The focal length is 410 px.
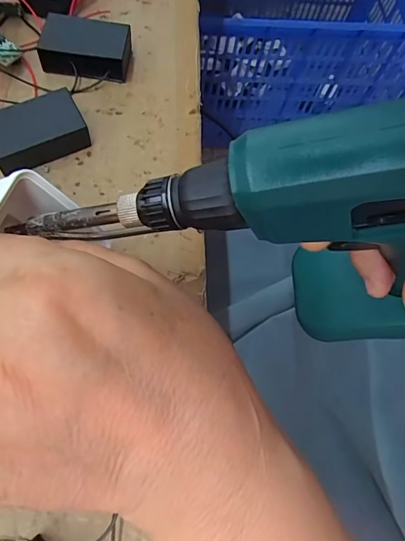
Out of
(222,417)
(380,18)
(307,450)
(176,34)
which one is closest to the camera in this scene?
(222,417)

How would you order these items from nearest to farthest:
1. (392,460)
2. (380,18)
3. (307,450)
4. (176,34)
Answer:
(176,34) → (392,460) → (307,450) → (380,18)

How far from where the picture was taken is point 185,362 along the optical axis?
0.113 metres

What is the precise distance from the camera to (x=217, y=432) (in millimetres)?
116

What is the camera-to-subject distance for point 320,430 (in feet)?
1.098

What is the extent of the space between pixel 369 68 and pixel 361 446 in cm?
90.0

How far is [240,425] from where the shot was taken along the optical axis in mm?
119

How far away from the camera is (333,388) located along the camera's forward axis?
337 mm

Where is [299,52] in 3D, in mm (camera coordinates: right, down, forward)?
(209, -470, 862)

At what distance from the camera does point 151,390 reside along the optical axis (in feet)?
0.355

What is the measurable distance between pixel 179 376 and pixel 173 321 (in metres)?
0.015

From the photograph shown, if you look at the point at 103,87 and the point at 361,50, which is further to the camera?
the point at 361,50

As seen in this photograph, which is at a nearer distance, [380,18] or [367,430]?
[367,430]

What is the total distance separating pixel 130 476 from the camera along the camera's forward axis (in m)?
0.113

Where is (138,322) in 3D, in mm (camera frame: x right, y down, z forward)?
(-17, 14, 107)

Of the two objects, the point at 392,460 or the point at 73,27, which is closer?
the point at 73,27

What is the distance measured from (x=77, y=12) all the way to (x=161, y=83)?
75mm

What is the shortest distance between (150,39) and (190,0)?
4.5 centimetres

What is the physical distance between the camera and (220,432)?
11.6cm

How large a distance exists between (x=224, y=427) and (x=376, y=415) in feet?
0.816

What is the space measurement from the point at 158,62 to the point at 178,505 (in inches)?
9.07

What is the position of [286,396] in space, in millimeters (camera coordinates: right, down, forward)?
(69, 103, 345)

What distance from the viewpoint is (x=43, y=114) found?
20.2 centimetres
